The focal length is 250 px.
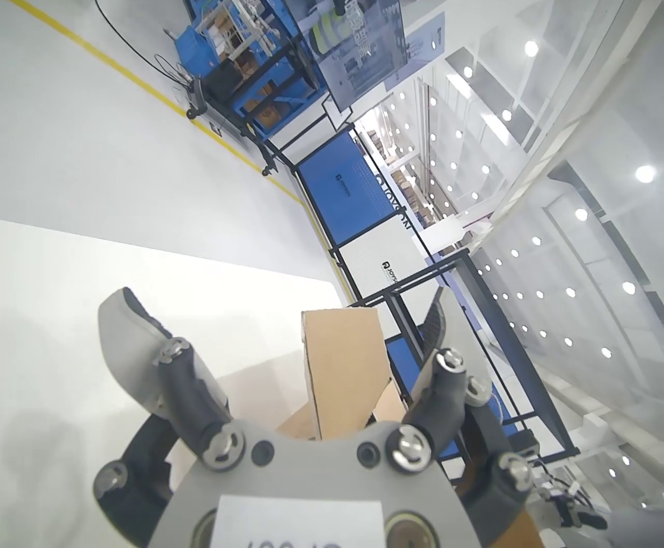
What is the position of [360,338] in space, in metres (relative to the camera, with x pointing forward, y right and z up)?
(0.311, 0.054, -0.075)

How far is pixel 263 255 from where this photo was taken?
6.315 ft

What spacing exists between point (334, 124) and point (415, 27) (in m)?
1.384

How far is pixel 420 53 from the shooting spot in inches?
114.44

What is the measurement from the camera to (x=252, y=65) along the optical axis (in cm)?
260.3

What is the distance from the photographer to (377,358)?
36.9 cm

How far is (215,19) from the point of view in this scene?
2407mm

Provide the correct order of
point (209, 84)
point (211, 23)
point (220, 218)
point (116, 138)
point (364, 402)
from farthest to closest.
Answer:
point (211, 23) → point (209, 84) → point (220, 218) → point (116, 138) → point (364, 402)

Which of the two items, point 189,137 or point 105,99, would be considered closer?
point 105,99

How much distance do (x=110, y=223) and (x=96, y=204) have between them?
0.298 ft

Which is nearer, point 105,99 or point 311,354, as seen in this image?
point 311,354

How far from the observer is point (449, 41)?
2906mm

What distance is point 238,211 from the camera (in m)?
1.905

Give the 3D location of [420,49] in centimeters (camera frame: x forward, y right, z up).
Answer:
(284.9, 126.0, 280.1)

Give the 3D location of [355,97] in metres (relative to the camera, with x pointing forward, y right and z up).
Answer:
(2.612, 0.414, 1.952)

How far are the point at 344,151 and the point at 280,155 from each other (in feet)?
3.055

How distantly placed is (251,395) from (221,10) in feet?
12.028

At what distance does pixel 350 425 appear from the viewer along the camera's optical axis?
0.721 ft

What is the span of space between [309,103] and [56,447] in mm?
3568

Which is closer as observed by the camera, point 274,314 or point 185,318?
point 185,318

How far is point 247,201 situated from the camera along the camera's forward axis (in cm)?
211.3

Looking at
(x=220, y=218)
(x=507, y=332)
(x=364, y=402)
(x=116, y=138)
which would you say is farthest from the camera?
(x=220, y=218)

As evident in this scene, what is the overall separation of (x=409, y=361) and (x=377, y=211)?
2.019 meters
